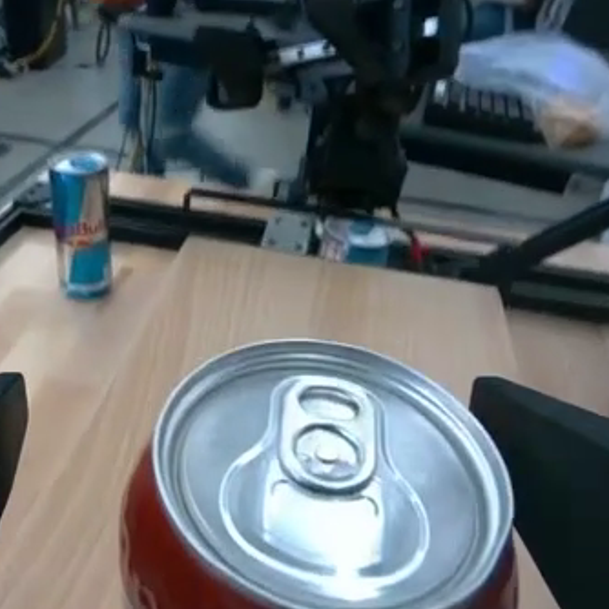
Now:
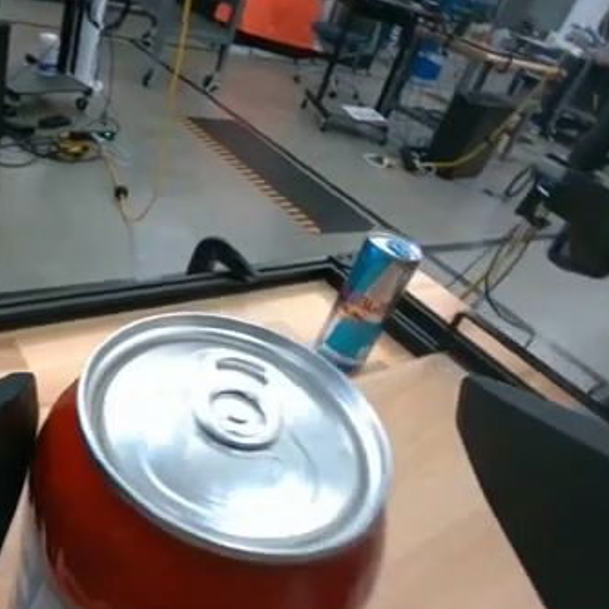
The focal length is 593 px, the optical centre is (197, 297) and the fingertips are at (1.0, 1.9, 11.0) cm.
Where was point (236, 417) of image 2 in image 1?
[327, 457]
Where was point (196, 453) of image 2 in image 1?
[291, 510]
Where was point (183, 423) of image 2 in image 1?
[270, 479]
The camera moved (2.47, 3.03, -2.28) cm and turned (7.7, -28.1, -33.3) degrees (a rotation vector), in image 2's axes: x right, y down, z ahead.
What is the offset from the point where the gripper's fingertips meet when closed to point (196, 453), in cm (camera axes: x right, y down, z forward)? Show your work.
Match in image 1: (291, 510)
Lens distortion: small
Corrected for the turn = (291, 510) rotated by (-7.7, 28.1, 33.3) degrees = (433, 763)
Disparity in y = 763 - 453 = 310 px
Pixels from centre = 763 - 297 = 466 px
Depth = (focal length * move down - pixels from centre * move ahead) / disparity = (593 * 3.03 - 466 * (-2.28)) / 310 = (1796.79 - (-1062.48)) / 310 = 2859.27 / 310 = 9.2 cm
Right of the camera = (x - centre x) * depth / focal length = (196 - 197) * 9.2 / 593 = 0.0 cm
Down from the camera = (y - centre y) * depth / focal length = (453 - 297) * 9.2 / 593 = 2.4 cm
From the fingertips = (right, down, depth) - fingertips = (0.0, 2.4, 9.2) - (1.0, 1.9, 11.0) = (-1.0, 0.5, -1.8) cm
Between the fingers? yes
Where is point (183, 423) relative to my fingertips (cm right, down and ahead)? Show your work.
Match in image 1: (270, 479)
Lens distortion: small
Corrected for the turn = (270, 479) rotated by (-7.7, 28.1, 33.3) degrees = (431, 710)
Disparity in y = 710 - 423 = 287 px
Pixels from centre = 710 - 297 = 413 px
Depth = (focal length * move down - pixels from centre * move ahead) / disparity = (593 * 3.03 - 413 * (-2.28)) / 287 = (1796.79 - (-941.64)) / 287 = 2738.43 / 287 = 9.5 cm
Right of the camera = (x - centre x) * depth / focal length = (183 - 197) * 9.5 / 593 = -0.2 cm
Down from the camera = (y - centre y) * depth / focal length = (423 - 297) * 9.5 / 593 = 2.0 cm
From the fingertips = (right, down, depth) - fingertips = (-0.2, 2.0, 9.5) - (1.0, 1.9, 11.0) = (-1.2, 0.1, -1.5) cm
Between the fingers? yes
